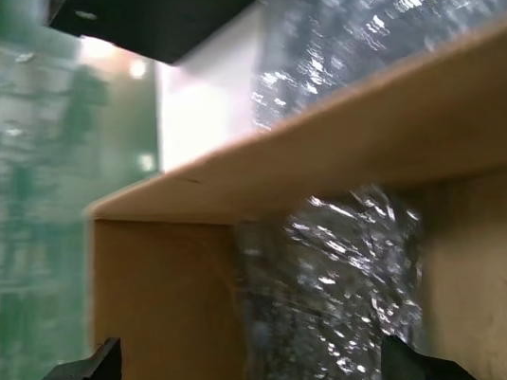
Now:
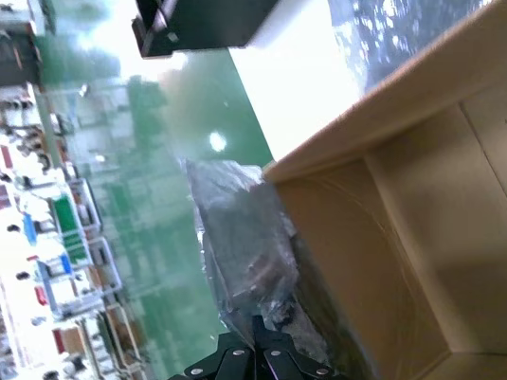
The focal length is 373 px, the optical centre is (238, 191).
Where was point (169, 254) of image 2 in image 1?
[50, 257]
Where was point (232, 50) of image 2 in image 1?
[161, 64]
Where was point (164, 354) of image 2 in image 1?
[1, 367]
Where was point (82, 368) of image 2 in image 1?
out of view
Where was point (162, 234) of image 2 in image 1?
[51, 234]
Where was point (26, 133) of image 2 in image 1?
out of view
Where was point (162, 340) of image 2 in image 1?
[6, 350]
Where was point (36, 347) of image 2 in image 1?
out of view
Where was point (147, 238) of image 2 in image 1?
[34, 232]
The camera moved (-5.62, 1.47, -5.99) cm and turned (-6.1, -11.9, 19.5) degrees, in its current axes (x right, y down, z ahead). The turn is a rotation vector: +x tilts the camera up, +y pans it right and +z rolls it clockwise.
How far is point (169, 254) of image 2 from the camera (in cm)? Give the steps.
In image 1: (50, 257)
Lens distortion: small
Without the rotation = (50, 257) rotated by (6.1, 11.9, -19.5) degrees = (163, 255)
Shift in x = 163 - 169 = -6 px, too small to triangulate
Depth by eye ~ 384.8 cm
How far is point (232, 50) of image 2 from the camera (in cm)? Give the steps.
In image 1: (161, 64)
Lens distortion: small
Without the rotation = (161, 64) rotated by (6.1, 11.9, -19.5) degrees = (192, 44)
Shift in x = 192 - 232 = -40 px
Pixels from centre = 192 - 238 = -46 px
Depth = (focal length * move right - pixels from centre * move ahead) / shift = (373 * (-5.62) - (-46) * (-5.99)) / (-40) = (-2096.26 - 275.54) / (-40) = -2371.8 / (-40) = 59.3 cm
